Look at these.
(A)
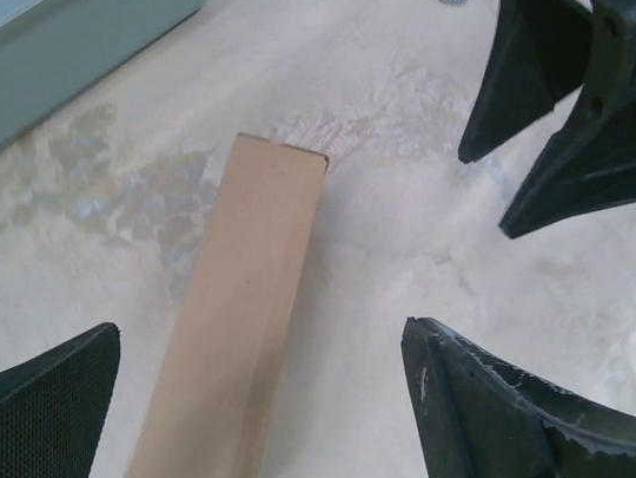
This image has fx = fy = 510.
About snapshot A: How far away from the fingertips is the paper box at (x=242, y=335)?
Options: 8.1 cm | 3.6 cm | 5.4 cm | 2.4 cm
8.1 cm
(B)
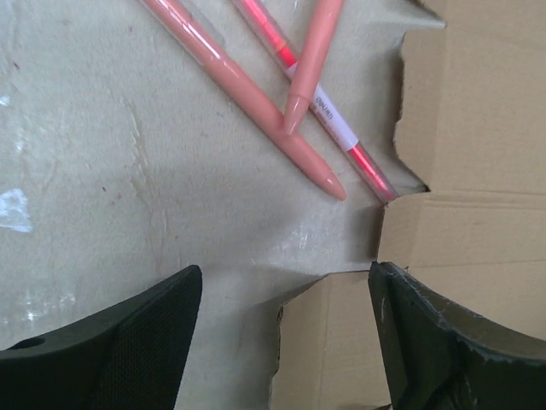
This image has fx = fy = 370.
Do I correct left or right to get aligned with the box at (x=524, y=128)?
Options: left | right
right
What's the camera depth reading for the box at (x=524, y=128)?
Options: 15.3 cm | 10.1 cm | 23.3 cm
23.3 cm
